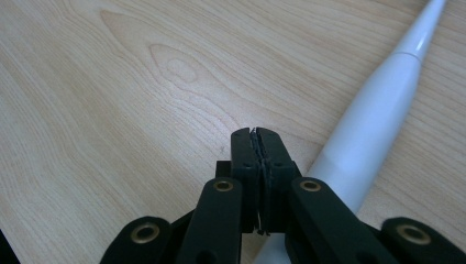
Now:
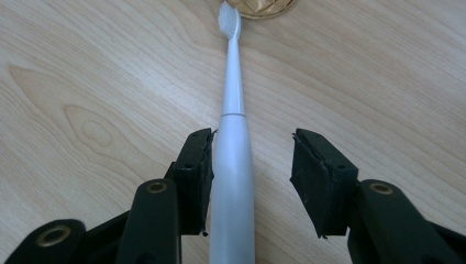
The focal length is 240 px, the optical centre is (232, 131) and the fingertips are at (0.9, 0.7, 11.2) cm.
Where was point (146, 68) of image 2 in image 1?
[236, 12]
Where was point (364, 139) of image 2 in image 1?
out of view
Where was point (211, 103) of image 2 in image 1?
[308, 45]
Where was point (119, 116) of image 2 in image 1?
[206, 54]
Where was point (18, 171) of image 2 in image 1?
[98, 102]
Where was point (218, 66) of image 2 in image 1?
[314, 10]
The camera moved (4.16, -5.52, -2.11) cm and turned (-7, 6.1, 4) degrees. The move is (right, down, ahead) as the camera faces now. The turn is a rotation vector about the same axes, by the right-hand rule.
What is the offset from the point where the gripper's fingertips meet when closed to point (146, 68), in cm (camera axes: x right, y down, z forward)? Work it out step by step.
In image 1: (236, 12)
Lens distortion: small
Corrected for the turn = (236, 12) rotated by (7, -6.1, -4) degrees = (200, -27)
Parallax in y = -27 - 68 = -95 px
Pixels from centre = -27 - 131 = -158 px
Depth = (focal length * move down - pixels from centre * move ahead) / parallax = (240 * (-5.52) - (-158) * (-2.11)) / (-95) = (-1324.8 - 333.38) / (-95) = -1658.18 / (-95) = 17.5 cm
Right of the camera = (x - centre x) * depth / focal length = (146 - 232) * 17.5 / 240 = -6.3 cm
Down from the camera = (y - centre y) * depth / focal length = (68 - 131) * 17.5 / 240 = -4.6 cm
Offset = (right, down, depth) - fingertips = (-6.3, -4.6, 17.5) - (0.9, 0.7, 11.2) = (-7.2, -5.3, 6.3) cm
Between the fingers? no
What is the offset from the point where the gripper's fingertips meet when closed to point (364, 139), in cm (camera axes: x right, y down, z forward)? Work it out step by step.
In image 1: out of view, so can't triangulate
Estimated depth ≈ 15.8 cm
Right of the camera = (x - centre x) * depth / focal length = (364 - 232) * 15.8 / 240 = 8.7 cm
Down from the camera = (y - centre y) * depth / focal length = (139 - 131) * 15.8 / 240 = 0.5 cm
Offset = (right, down, depth) - fingertips = (8.7, 0.5, 15.8) - (0.9, 0.7, 11.2) = (7.8, -0.2, 4.6) cm
Between the fingers? no
